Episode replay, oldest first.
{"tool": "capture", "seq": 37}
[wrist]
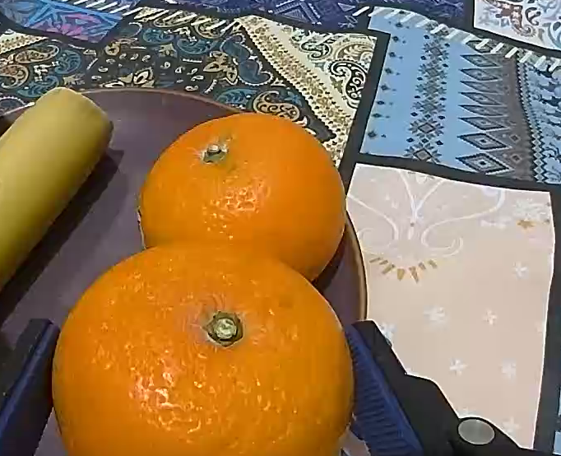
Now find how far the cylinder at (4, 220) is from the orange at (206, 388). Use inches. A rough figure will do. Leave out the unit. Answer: 4
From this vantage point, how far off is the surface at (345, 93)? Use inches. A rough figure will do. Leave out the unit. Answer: 10
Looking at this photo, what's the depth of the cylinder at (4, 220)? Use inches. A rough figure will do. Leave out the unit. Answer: 6
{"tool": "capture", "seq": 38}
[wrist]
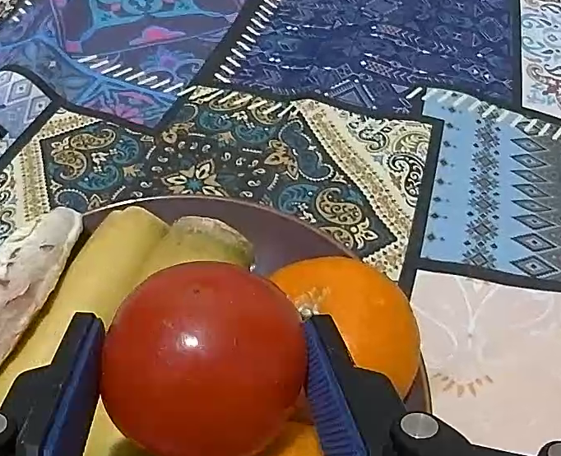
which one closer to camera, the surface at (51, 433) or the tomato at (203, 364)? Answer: surface at (51, 433)
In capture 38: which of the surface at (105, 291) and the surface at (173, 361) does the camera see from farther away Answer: surface at (105, 291)
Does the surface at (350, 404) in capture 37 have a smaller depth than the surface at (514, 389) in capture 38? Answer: Yep
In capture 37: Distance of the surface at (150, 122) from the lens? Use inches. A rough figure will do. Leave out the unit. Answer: 8
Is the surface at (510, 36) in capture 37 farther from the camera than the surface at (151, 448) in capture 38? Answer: Yep
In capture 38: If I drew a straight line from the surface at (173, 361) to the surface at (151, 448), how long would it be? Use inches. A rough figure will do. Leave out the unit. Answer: 1
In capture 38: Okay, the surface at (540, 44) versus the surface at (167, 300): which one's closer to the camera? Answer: surface at (167, 300)
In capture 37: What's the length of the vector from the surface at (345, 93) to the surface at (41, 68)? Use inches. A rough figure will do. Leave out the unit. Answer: 7
